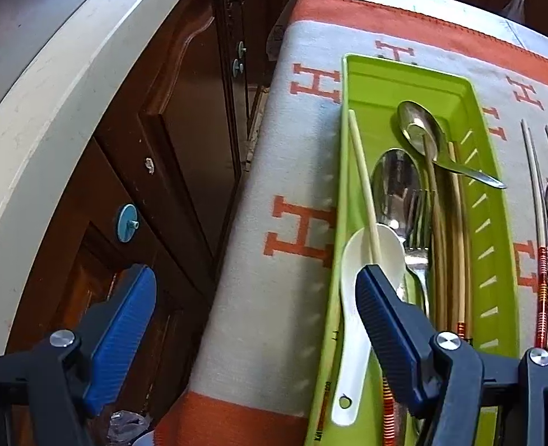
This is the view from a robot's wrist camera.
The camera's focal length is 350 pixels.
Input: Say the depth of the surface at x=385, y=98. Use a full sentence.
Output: Seen from the camera, the surface at x=385, y=98 lies at a depth of 27.7 cm.
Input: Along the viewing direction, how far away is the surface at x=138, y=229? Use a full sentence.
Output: Along the camera's viewing axis, the surface at x=138, y=229 is 33.1 cm out.
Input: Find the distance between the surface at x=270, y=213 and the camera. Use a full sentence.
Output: From where the picture was taken, the surface at x=270, y=213 is about 23.8 cm away.
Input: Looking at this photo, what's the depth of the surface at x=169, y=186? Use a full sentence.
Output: The surface at x=169, y=186 sits 40.7 cm from the camera.
